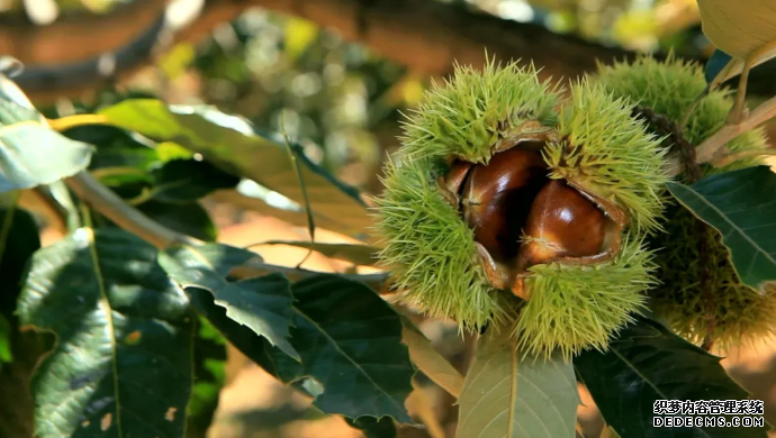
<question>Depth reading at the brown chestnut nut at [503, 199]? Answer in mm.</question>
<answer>269</answer>
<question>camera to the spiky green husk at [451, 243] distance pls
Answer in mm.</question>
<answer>262</answer>
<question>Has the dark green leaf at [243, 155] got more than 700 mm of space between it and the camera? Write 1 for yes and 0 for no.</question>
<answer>0</answer>
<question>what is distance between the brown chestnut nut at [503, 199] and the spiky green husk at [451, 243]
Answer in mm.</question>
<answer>19</answer>
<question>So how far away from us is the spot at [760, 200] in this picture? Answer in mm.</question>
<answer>265</answer>
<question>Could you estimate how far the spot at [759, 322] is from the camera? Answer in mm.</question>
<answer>294</answer>
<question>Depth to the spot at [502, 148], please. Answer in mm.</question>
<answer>266</answer>
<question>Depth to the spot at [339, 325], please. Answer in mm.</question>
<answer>303</answer>
